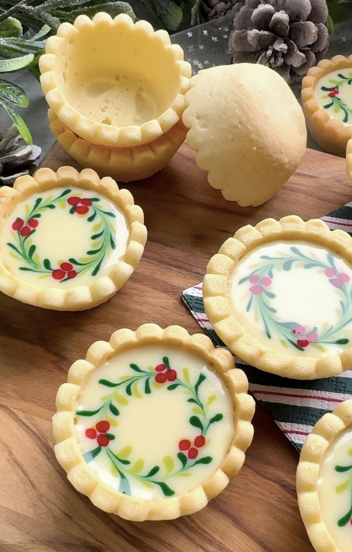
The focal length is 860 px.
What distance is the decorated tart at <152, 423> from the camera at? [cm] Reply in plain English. Roughly 22.3 centimetres.
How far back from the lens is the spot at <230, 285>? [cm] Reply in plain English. Roughly 24.5 centimetres.
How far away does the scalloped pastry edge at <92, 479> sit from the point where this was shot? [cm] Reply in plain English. It's 21.5 centimetres away.
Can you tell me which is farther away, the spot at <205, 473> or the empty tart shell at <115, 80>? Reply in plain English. The empty tart shell at <115, 80> is more distant.
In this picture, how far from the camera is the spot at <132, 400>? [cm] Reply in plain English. Somewhere near 22.6 centimetres.
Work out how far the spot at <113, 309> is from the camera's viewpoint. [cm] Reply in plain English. Somewhere near 25.4 centimetres.
